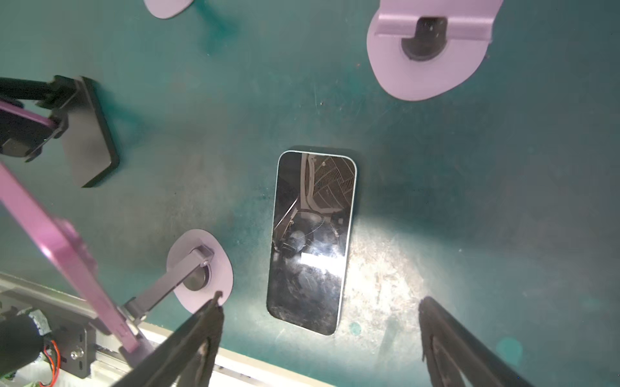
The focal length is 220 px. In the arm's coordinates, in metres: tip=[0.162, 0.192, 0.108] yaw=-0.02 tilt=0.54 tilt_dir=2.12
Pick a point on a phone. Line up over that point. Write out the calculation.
Phone: at (317, 178)
Where the gripper would land: (353, 246)
Error right in the image ≈ -0.029 m
Error up in the image ≈ 0.055 m
Image right, in the arm's axes = (cos(yaw), sin(yaw)) = (cos(-0.02), sin(-0.02)) = (1.000, -0.020)
Image up, in the arm's axes = (-sin(yaw), cos(yaw)) = (0.020, 1.000)
Move = error right · image right + error up · image up = -0.029 · (1.000, -0.020) + 0.055 · (0.020, 1.000) = (-0.028, 0.056) m
Goal = tip + move = (0.162, 0.192) + (-0.028, 0.056) = (0.134, 0.248) m
Length of the move = √((-0.028)² + 0.056²) = 0.063 m
Lined up already (within 0.02 m)? 0.063 ≥ 0.02, so no
